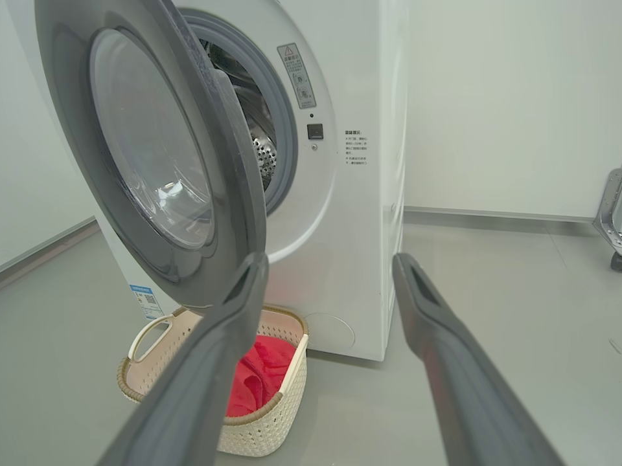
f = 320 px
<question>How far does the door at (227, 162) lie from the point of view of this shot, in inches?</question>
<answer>11.4 in</answer>
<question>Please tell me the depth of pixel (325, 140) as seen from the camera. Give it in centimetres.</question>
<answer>46.8 cm</answer>
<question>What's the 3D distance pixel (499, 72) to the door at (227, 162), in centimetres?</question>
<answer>92.0 cm</answer>
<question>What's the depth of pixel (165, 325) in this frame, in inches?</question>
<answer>33.3 in</answer>
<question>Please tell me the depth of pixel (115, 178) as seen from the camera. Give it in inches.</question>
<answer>23.6 in</answer>
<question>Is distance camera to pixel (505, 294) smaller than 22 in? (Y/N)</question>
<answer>N</answer>
